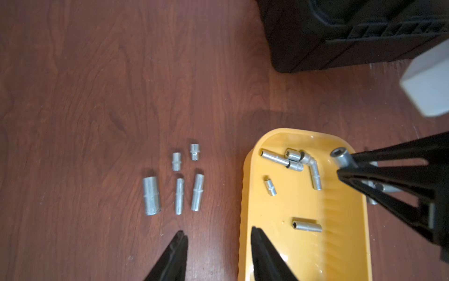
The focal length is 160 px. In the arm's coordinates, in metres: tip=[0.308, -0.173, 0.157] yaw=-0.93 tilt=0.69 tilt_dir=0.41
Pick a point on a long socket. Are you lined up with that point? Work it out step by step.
Long socket: pixel (198, 184)
Going straight down, the gripper lands at: (203, 199)
Error right in the picture ≈ -0.009 m
Error up in the picture ≈ 0.020 m
Picture right, in the arm's axes = (cos(yaw), sin(yaw)) = (cos(-0.93), sin(-0.93)) = (0.598, -0.802)
Picture up, in the arm's axes = (-sin(yaw), cos(yaw)) = (0.802, 0.598)
Move = error right * picture right + error up * picture up = -0.009 * (0.598, -0.802) + 0.020 * (0.802, 0.598) = (0.011, 0.019) m
New position = tip + move = (0.308, -0.173) + (0.011, 0.019) = (0.319, -0.154) m
Length of the move = sqrt(0.011^2 + 0.019^2) = 0.022 m
Lined up (within 0.02 m)? 0.022 >= 0.02, so no
